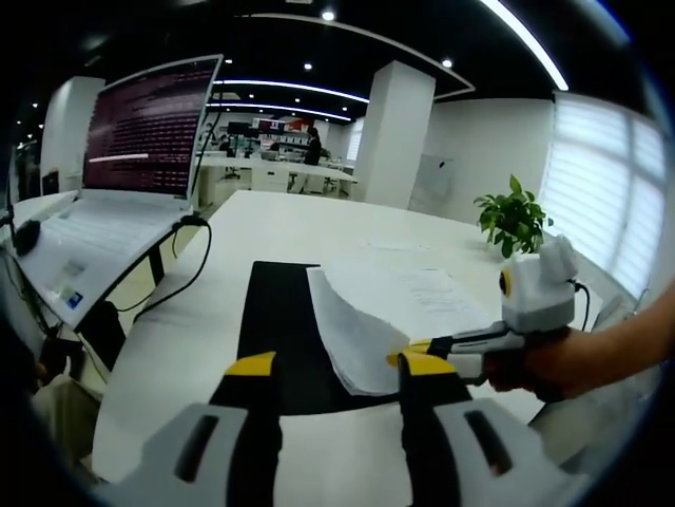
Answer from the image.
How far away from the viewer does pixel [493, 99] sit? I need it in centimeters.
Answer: 211.7 centimeters
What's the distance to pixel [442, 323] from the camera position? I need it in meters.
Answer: 0.346 meters
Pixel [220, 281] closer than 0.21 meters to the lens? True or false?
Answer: false
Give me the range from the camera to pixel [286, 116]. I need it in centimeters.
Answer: 600.6 centimeters
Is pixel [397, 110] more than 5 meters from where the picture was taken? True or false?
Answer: false
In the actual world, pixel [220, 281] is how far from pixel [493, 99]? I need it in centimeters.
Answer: 385.6 centimeters
